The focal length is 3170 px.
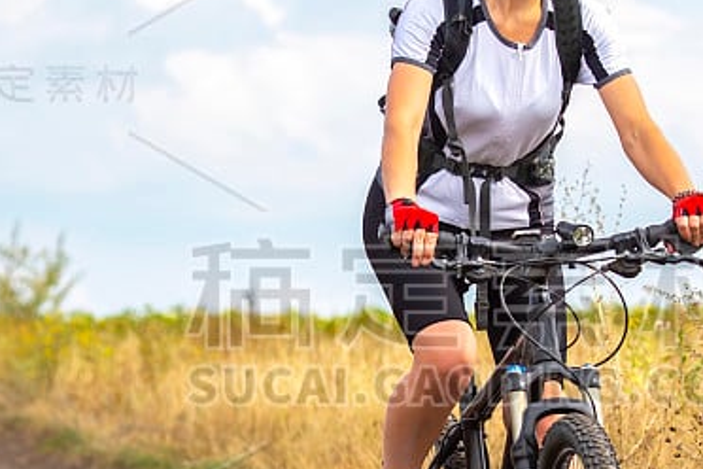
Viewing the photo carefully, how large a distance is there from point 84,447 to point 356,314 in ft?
20.5

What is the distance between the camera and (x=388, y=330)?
91.8ft

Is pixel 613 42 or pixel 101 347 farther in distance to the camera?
pixel 101 347

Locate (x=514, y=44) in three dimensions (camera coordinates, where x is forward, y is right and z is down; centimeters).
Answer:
(917, 47, -55)

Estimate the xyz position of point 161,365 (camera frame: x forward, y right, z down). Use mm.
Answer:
(31646, -1894, 1311)

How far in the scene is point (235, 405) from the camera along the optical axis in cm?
2526

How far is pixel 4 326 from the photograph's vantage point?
42.3 metres

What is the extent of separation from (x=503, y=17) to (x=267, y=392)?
1626cm

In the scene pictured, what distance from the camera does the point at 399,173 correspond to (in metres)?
8.74

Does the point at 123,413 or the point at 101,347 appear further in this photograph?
the point at 101,347

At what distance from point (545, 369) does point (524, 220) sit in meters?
0.84

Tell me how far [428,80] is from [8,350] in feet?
96.8

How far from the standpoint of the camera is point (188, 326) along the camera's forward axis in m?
38.9

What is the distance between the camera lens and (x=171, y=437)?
26631 mm

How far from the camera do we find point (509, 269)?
8405mm

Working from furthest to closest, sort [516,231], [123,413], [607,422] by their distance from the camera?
[123,413] → [607,422] → [516,231]

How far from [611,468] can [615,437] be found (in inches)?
297

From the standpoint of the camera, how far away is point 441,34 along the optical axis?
9086mm

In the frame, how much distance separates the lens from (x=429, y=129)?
9.31 meters

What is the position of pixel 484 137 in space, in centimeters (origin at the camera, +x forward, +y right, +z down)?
(921, 39, -28)

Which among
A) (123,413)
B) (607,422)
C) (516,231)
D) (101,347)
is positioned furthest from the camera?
(101,347)

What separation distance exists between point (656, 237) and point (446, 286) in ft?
2.71

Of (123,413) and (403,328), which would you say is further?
(123,413)
